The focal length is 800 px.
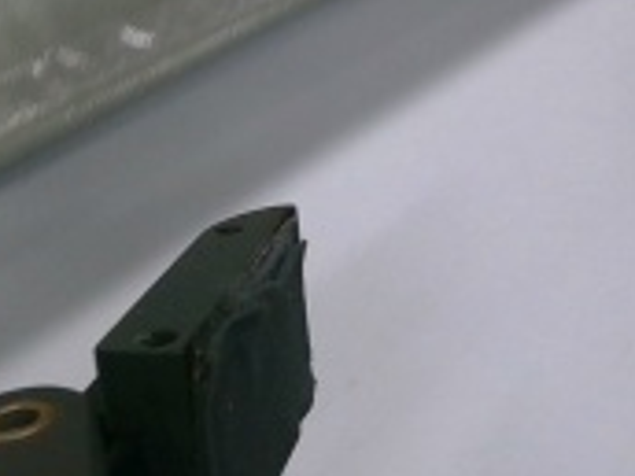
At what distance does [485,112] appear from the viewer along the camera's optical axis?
253mm

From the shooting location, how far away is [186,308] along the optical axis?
0.09 m

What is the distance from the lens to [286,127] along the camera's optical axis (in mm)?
246

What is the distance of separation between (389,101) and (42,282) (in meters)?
0.11

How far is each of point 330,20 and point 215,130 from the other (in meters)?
0.06

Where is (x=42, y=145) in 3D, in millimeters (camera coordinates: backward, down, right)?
(-236, -24, -71)

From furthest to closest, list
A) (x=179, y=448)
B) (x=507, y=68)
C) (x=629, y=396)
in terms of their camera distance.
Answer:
(x=507, y=68), (x=629, y=396), (x=179, y=448)

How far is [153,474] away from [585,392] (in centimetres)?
15.3

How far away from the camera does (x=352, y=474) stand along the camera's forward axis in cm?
19.3

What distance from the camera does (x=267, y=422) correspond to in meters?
0.09

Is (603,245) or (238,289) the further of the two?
(603,245)

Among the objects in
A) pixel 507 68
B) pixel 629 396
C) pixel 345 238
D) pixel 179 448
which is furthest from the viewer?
pixel 507 68

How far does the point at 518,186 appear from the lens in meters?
0.24

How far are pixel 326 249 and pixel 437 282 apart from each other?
0.03 metres

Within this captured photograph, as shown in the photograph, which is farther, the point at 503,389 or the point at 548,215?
the point at 548,215

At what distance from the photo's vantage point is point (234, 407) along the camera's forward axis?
0.08m

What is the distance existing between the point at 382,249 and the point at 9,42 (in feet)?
0.40

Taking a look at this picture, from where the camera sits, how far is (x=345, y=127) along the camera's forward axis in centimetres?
24.7

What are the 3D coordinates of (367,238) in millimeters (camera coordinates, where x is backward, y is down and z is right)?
(-227, 0, 15)

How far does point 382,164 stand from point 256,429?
160mm

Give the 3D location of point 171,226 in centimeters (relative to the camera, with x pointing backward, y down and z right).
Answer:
(-22.7, -0.3, -3.7)

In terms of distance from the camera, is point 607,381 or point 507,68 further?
point 507,68

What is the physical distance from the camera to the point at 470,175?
0.24m
